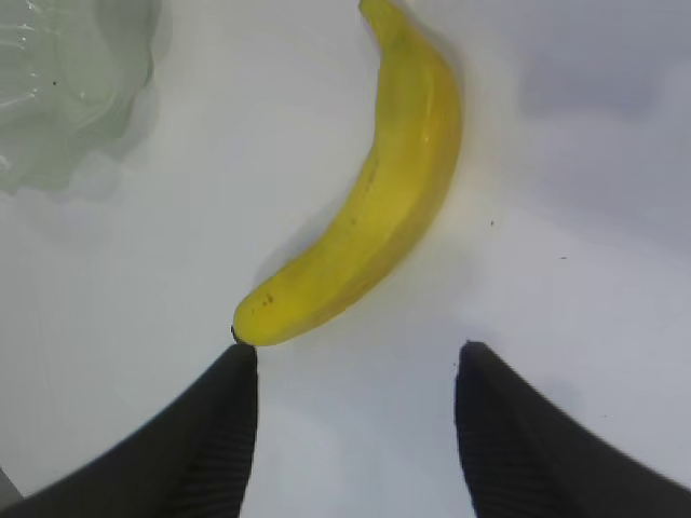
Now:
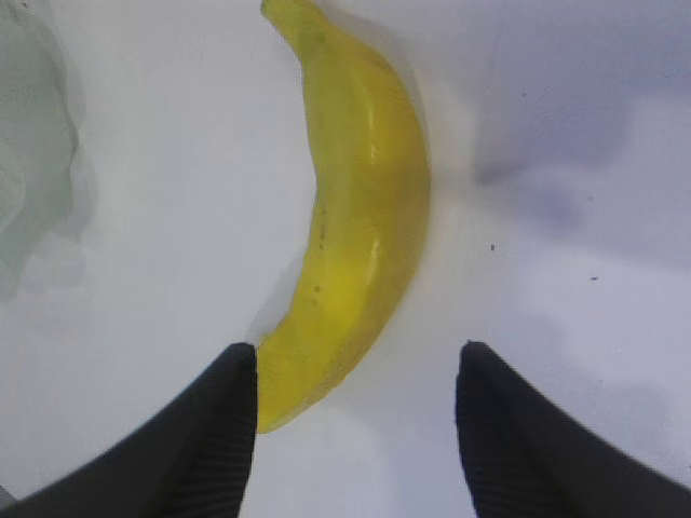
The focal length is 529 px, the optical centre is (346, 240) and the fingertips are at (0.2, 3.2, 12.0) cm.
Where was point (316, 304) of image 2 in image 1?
[349, 234]
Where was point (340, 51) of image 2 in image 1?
[416, 50]
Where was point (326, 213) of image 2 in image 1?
[378, 163]
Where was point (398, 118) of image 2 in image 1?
[448, 112]
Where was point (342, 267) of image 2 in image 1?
[380, 208]
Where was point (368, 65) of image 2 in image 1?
[437, 66]
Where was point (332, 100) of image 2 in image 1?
[402, 85]
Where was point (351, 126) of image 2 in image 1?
[413, 108]
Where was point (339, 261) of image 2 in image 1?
[378, 203]
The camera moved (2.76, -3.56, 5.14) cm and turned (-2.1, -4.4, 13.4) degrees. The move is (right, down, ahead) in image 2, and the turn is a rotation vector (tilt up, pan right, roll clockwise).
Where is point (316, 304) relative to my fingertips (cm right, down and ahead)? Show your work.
Same point in image 1: (349, 234)
Lens distortion: small
With the camera's turn undone = (349, 234) rotated by (2.1, 4.4, -13.4) degrees = (386, 209)
Disparity in y = 209 - 304 = -95 px
Pixels from centre = 209 - 240 = -31 px
Depth = (focal length * move down - pixels from centre * move ahead) / disparity = (529 * (-3.56) - (-31) * 5.14) / (-95) = (-1883.24 - (-159.34)) / (-95) = -1723.9 / (-95) = 18.1 cm
Right of the camera = (x - centre x) * depth / focal length = (316 - 346) * 18.1 / 529 = -1.0 cm
Down from the camera = (y - centre y) * depth / focal length = (304 - 240) * 18.1 / 529 = 2.2 cm
Offset = (right, down, depth) - fingertips = (-1.0, 2.2, 18.1) - (0.2, 3.2, 12.0) = (-1.2, -1.0, 6.1) cm
Would closing now pinch that exact spot? no
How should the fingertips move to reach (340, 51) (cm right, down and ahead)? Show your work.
Same point in image 1: (416, 50)
Lens distortion: small
With the camera's turn undone = (416, 50) rotated by (2.1, 4.4, -13.4) degrees = (409, 10)
Disparity in x = 409 - 340 = 69 px
Pixels from centre = 409 - 346 = 63 px
Depth = (focal length * move right - pixels from centre * move ahead) / disparity = (529 * 2.76 - 63 * 5.14) / 69 = (1460.04 - 323.82) / 69 = 1136.22 / 69 = 16.5 cm
Right of the camera = (x - centre x) * depth / focal length = (340 - 346) * 16.5 / 529 = -0.2 cm
Down from the camera = (y - centre y) * depth / focal length = (51 - 240) * 16.5 / 529 = -5.9 cm
Offset = (right, down, depth) - fingertips = (-0.2, -5.9, 16.5) - (0.2, 3.2, 12.0) = (-0.4, -9.1, 4.5) cm
Would closing now pinch that exact spot? no
